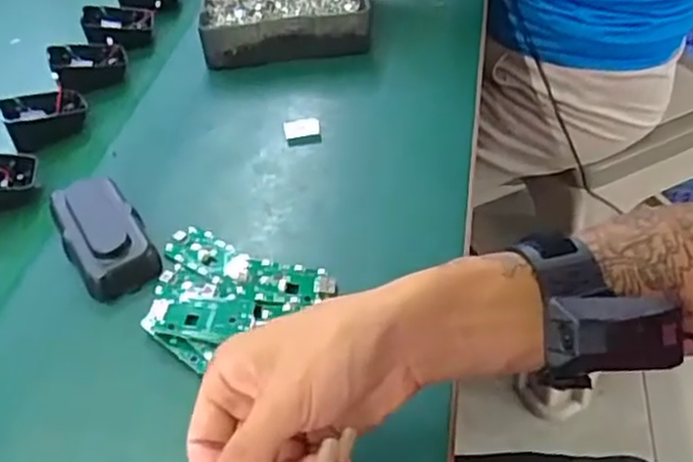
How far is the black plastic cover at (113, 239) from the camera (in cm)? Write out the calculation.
Edge pixels: (75, 181), (132, 292)
Actual size ≈ 8.6 cm
Apparent size = sqrt((132 - 75)^2 + (292 - 181)^2) = 125 px
Focal length ≈ 710 px
Depth = focal length * actual size / apparent size = 710 * 8.6 / 125 = 48.8 cm
